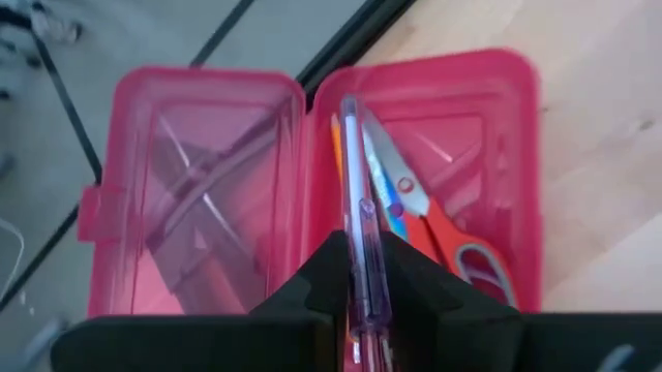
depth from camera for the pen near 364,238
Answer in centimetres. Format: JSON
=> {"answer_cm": 10.0}
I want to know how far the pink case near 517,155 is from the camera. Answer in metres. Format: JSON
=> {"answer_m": 0.215}
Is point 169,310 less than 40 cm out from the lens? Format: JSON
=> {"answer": true}
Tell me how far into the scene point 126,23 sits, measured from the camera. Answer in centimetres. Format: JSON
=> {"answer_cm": 176.7}
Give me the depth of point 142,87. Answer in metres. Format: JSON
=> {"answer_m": 0.255}
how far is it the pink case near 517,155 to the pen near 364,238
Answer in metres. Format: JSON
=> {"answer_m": 0.163}
